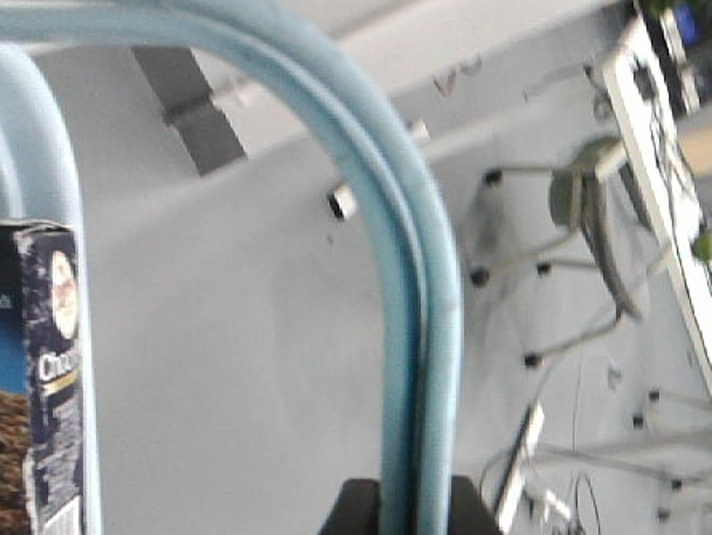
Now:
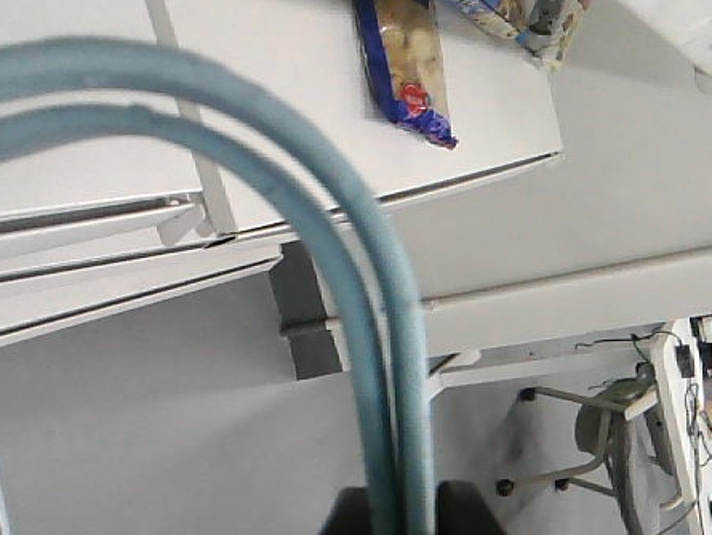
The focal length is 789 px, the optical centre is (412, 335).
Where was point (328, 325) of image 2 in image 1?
[216, 102]
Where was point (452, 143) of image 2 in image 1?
out of view
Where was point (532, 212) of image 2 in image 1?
out of view
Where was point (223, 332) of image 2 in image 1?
[89, 127]
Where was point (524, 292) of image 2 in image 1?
[427, 7]
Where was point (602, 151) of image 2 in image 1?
out of view
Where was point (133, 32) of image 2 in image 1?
out of view
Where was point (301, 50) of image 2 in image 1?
out of view
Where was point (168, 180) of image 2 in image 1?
out of view
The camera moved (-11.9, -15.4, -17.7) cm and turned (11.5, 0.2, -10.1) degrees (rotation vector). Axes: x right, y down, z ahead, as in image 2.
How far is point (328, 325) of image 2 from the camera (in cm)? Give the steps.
In image 1: (216, 102)
Lens distortion: small
Corrected for the turn = (216, 102) rotated by (-11.5, -0.2, 10.1) degrees = (250, 236)
Shift in y = 236 - 325 = -89 px
Pixels from centre = 236 - 335 = -99 px
Depth = (focal length · move down - pixels from centre · move ahead) / shift = (789 · (-15.4) - (-99) · (-17.7)) / (-89) = (-12150.6 - 1752.3) / (-89) = -13902.9 / (-89) = 156.2 cm
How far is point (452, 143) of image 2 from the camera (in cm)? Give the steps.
In image 1: out of view, so can't triangulate
Estimated depth ≈ 71.5 cm
